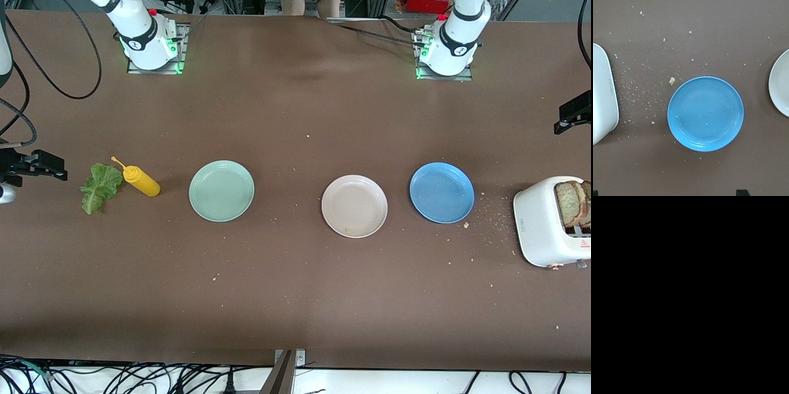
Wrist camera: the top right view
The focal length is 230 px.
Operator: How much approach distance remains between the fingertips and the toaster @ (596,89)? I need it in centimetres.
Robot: 30.8
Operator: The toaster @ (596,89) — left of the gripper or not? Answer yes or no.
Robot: yes
